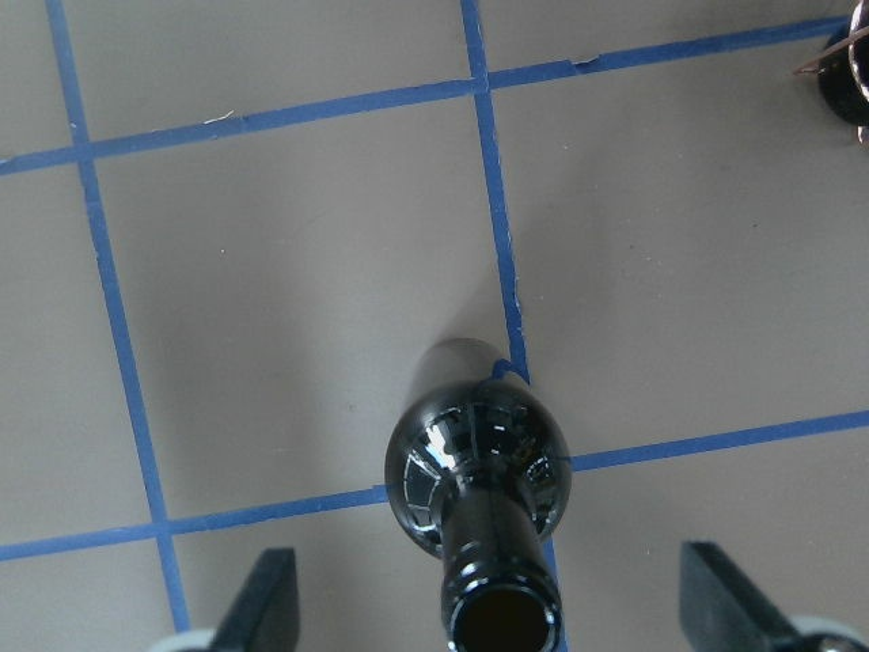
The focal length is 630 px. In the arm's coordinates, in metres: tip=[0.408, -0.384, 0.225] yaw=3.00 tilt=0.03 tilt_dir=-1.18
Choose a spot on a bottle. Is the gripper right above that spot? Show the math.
Bottle: pixel (478, 469)
Where the gripper would land: (485, 558)
Offset right in the picture ≈ 0.001 m
Offset up in the picture ≈ 0.007 m
Picture right, in the arm's axes = (cos(yaw), sin(yaw)) = (cos(3.00), sin(3.00)) = (-0.990, 0.141)
Picture up, in the arm's axes = (-sin(yaw), cos(yaw)) = (-0.141, -0.990)
Move = offset right × picture right + offset up × picture up = 0.001 × (-0.990, 0.141) + 0.007 × (-0.141, -0.990) = (-0.002, -0.007) m
Target = tip + move = (0.408, -0.384) + (-0.002, -0.007) = (0.406, -0.391) m
Distance to move = √((-0.002)² + (-0.007)²) = 0.007 m
Lined up (within 0.02 m)? 0.007 < 0.02, so yes
